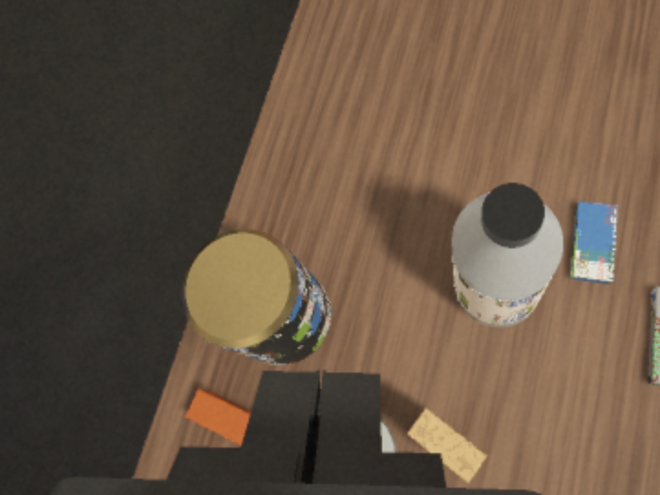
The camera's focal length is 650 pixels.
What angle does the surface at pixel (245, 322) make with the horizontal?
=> roughly 0°
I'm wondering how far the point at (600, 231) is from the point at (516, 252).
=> roughly 16.2 centimetres
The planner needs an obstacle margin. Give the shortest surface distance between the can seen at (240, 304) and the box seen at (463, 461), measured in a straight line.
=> roughly 9.2 centimetres
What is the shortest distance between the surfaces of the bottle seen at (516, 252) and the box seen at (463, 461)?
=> roughly 7.1 centimetres
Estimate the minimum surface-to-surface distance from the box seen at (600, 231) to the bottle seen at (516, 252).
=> roughly 2.1 centimetres
